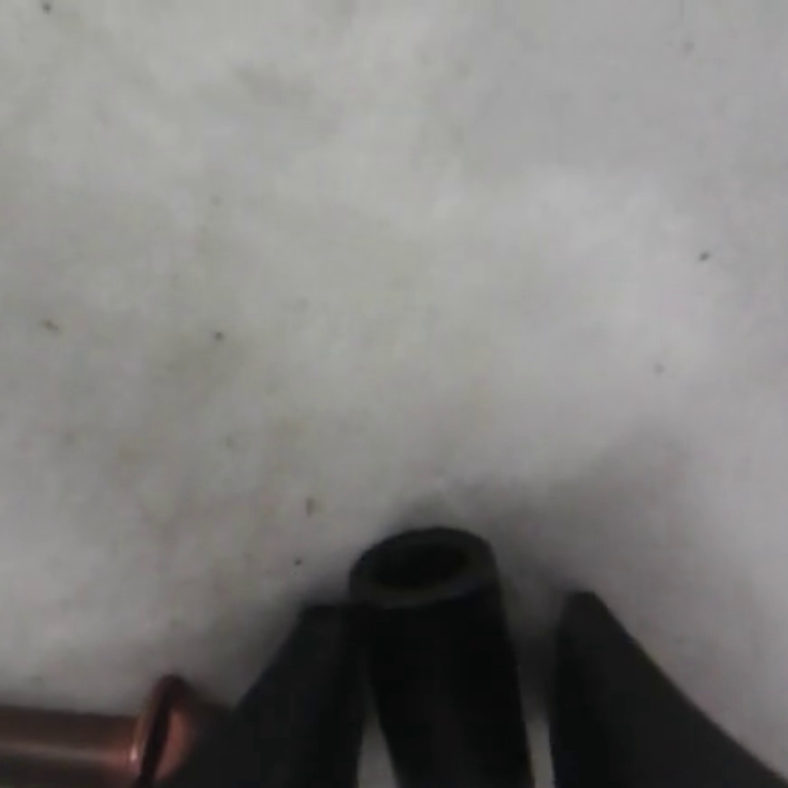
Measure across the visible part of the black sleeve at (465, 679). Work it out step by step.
Physical span ≈ 1.7 cm
Opposite edges: (373, 699), (518, 668)
Apparent span = sqrt((518 - 373)^2 + (699 - 668)^2) = 148 px
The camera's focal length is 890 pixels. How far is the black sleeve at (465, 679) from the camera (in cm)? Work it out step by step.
Depth = focal length * physical span / apparent span = 890 * 1.7 / 148 = 10.2 cm
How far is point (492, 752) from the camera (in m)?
0.10
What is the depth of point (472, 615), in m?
0.10
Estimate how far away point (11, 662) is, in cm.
10.8
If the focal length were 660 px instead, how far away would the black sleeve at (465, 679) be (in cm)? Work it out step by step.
Depth = focal length * physical span / apparent span = 660 * 1.7 / 148 = 7.6 cm
